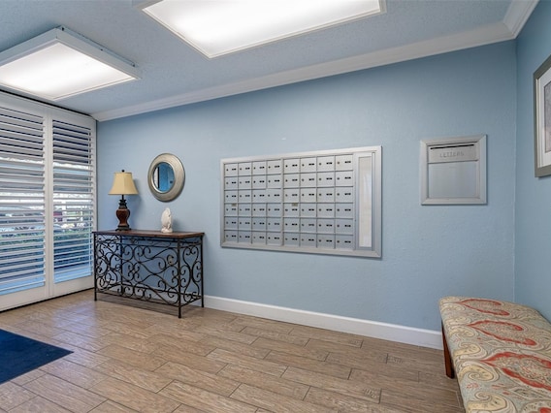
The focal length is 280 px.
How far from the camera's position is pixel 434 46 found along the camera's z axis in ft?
7.11

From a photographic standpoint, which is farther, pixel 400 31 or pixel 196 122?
pixel 196 122

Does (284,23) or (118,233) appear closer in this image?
(284,23)

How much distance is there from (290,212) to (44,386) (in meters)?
2.17

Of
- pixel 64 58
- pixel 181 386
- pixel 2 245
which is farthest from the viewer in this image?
pixel 2 245

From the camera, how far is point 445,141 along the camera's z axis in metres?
2.18

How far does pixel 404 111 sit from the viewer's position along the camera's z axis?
2330mm

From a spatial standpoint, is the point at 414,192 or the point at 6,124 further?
the point at 6,124

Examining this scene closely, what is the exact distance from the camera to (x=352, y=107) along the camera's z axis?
8.21 feet

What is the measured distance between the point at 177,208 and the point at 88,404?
6.87ft

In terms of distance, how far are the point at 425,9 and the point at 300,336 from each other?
2.61 meters

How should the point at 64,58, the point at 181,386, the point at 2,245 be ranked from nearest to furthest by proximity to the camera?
the point at 181,386, the point at 64,58, the point at 2,245

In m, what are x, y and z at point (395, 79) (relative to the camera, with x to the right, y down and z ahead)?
(1.01, -1.06, 2.35)

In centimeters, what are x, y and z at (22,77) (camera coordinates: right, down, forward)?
(-236, -121, 266)

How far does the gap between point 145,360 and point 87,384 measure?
367 mm

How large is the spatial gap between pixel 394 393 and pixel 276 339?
1.00m

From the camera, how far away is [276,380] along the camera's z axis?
1.85 meters

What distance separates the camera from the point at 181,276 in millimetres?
3213

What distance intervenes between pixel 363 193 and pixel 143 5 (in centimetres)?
207

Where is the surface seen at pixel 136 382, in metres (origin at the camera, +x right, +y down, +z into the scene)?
(-0.90, 1.14, 1.84)

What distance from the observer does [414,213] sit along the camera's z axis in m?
2.30

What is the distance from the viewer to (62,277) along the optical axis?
358 centimetres

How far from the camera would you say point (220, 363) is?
6.75ft
